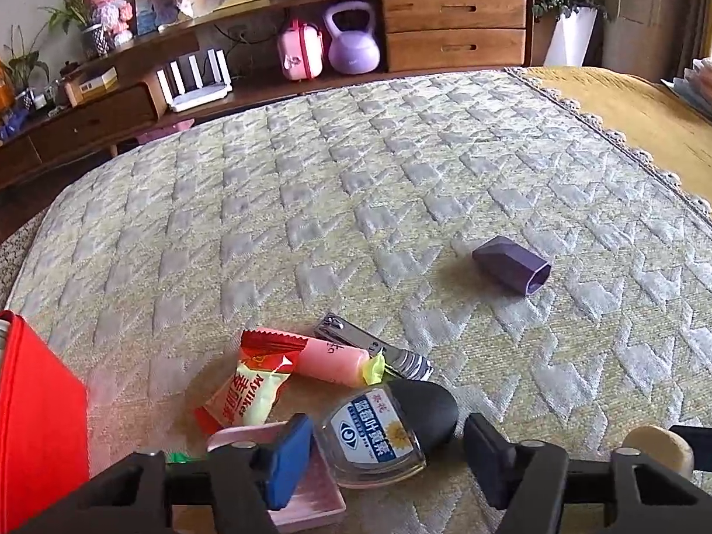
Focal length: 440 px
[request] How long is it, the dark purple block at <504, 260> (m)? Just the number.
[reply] 0.037
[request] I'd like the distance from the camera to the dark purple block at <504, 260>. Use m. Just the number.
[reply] 0.208
